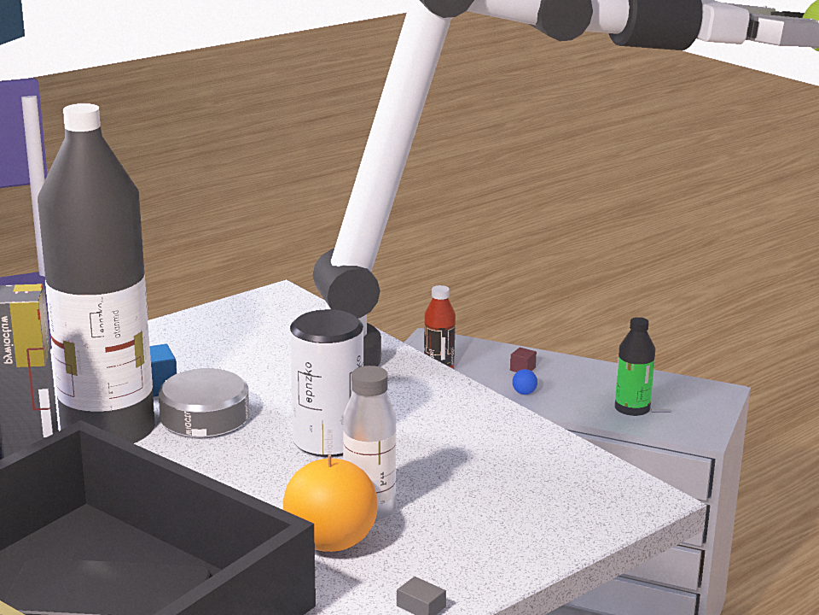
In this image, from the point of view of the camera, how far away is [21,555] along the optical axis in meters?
1.169

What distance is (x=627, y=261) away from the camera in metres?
4.160

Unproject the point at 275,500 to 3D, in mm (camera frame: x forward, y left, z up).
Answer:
(1254, 116, -168)

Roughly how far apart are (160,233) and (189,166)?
619 mm

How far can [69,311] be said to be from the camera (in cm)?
127.8

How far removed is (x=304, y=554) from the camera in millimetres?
1085

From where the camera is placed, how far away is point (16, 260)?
4.121m

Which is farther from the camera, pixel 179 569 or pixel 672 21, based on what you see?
pixel 672 21

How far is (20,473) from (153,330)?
413mm

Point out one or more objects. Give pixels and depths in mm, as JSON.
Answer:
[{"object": "can", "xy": [322, 377], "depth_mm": 1286}, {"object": "bottle", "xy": [372, 434], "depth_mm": 1194}]

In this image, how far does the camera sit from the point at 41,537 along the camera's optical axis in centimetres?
119.3

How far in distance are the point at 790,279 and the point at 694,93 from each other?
6.236 feet

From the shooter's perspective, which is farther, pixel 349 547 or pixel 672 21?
pixel 672 21

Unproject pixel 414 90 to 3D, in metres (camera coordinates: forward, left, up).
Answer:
(1.381, -0.004, 0.207)

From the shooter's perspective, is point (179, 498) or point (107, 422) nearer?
point (179, 498)

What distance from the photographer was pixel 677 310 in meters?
3.852

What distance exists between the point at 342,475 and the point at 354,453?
0.048 metres

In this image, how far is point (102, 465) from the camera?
1208mm
